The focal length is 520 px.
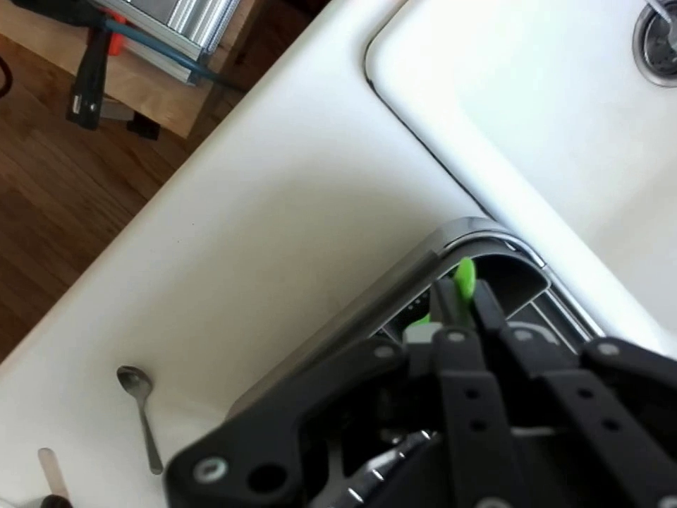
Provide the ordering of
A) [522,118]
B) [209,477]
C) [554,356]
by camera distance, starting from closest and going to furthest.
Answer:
[209,477] < [554,356] < [522,118]

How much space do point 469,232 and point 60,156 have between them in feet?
4.658

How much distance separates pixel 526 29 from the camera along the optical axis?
60.0cm

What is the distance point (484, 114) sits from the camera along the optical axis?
0.621 meters

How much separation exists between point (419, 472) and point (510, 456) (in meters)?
0.016

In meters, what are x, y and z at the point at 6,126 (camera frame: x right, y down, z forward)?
(-0.895, -0.345, 1.458)

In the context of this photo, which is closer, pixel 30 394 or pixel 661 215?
pixel 30 394

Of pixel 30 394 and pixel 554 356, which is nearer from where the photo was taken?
pixel 554 356

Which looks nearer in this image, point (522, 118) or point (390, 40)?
point (390, 40)

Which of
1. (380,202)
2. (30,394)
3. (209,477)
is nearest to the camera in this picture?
(209,477)

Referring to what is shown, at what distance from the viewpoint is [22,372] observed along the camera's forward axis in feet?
1.778

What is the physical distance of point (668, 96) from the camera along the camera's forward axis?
628 mm

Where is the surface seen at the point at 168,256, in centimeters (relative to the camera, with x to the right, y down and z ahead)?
(-16.2, 0.2, 50.5)

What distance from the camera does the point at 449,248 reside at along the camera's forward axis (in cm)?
35.9

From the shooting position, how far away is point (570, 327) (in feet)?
1.486

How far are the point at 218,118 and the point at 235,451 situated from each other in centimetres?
55.6

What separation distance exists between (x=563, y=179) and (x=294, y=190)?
0.374 meters

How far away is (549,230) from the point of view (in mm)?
464

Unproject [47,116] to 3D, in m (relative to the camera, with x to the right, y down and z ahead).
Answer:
(-0.781, -0.372, 1.445)

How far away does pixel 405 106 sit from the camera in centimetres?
44.8

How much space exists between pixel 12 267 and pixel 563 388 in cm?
175.3

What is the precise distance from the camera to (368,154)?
0.470 metres

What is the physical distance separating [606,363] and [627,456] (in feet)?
0.130
